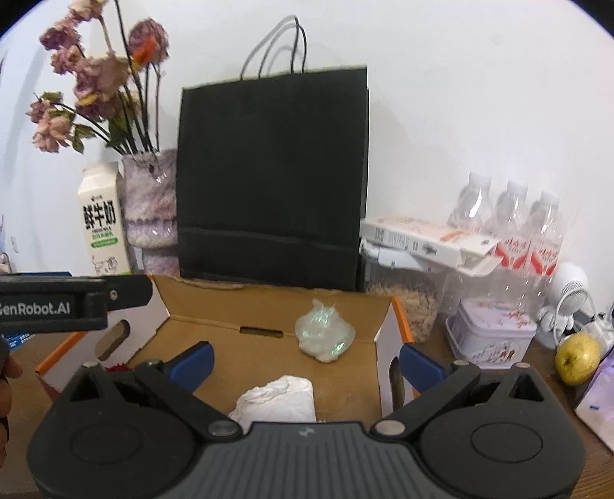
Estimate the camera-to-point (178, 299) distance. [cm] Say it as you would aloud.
thirty-seven centimetres
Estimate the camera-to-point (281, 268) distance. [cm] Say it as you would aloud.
thirty-five centimetres
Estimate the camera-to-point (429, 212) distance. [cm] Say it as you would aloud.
thirty-nine centimetres
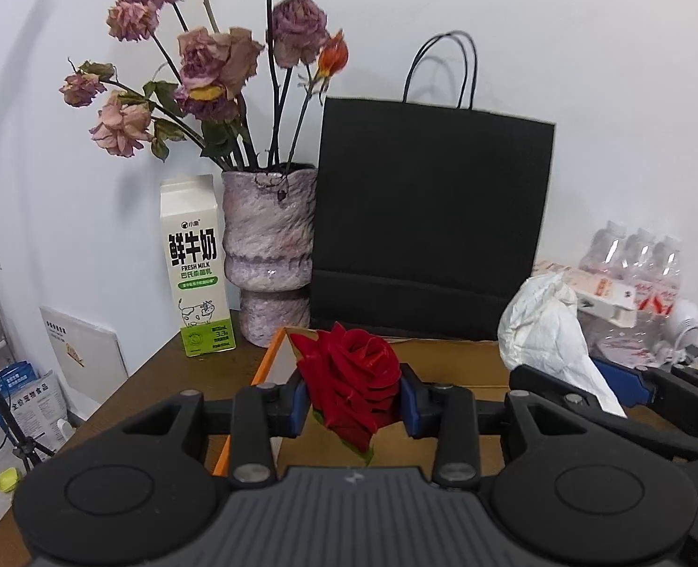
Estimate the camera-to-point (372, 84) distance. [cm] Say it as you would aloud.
forty-two centimetres
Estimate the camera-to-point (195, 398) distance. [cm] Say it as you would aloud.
nine centimetres
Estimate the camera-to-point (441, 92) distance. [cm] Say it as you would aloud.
forty-one centimetres
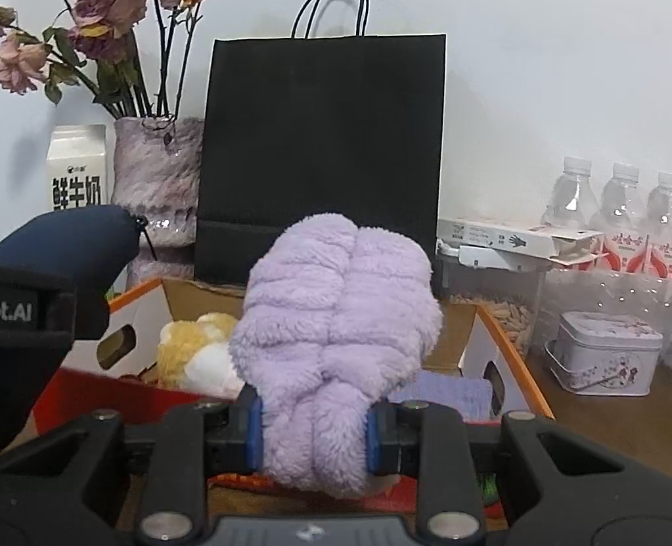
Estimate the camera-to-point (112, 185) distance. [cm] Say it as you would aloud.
fifty-three centimetres
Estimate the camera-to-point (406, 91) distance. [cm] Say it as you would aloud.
forty-four centimetres
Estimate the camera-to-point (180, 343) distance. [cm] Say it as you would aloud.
thirty-eight centimetres
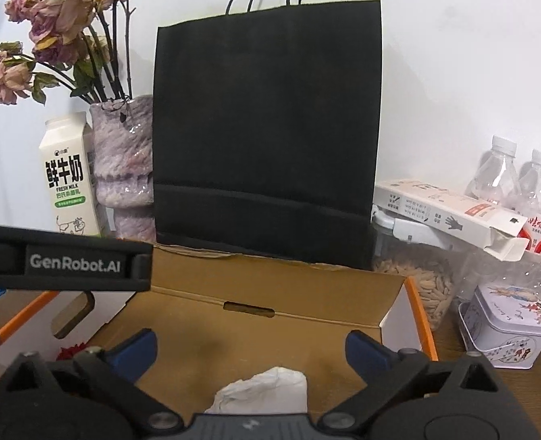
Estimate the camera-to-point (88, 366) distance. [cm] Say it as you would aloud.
seven centimetres
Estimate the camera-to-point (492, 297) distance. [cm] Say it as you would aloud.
twenty-five centimetres
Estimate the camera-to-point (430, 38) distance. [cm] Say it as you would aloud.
twenty-eight centimetres
